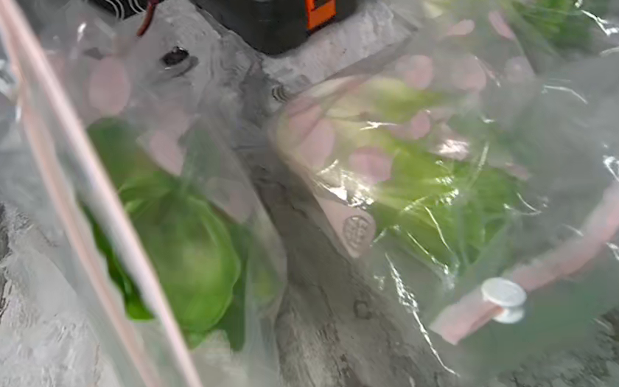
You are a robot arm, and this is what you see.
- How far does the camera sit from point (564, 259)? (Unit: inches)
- 10 inches
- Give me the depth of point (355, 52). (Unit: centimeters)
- 52 centimeters
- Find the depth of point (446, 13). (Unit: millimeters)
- 389 millimeters
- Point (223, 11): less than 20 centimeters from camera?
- no
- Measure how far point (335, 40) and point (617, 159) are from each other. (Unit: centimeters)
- 32 centimeters
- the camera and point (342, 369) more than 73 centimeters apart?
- no
